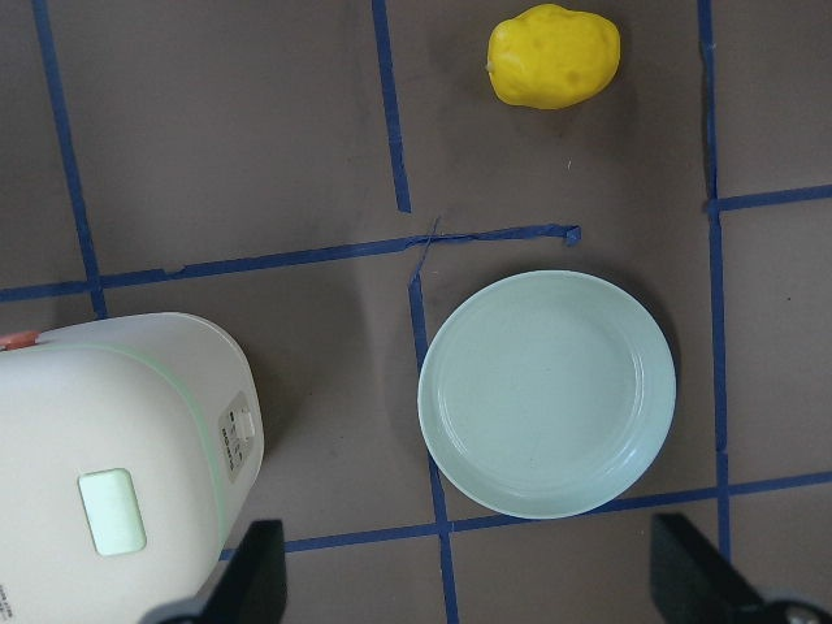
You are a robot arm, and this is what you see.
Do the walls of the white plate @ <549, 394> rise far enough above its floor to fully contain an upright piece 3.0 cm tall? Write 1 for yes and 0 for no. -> 0
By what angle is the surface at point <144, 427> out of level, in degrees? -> 33
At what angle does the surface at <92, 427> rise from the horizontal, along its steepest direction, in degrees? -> 12
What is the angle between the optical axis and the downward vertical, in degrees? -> 10
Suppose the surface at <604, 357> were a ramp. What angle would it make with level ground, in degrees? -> 5
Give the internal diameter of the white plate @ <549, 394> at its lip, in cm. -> 18.7
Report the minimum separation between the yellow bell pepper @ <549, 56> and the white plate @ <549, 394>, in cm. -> 11.6
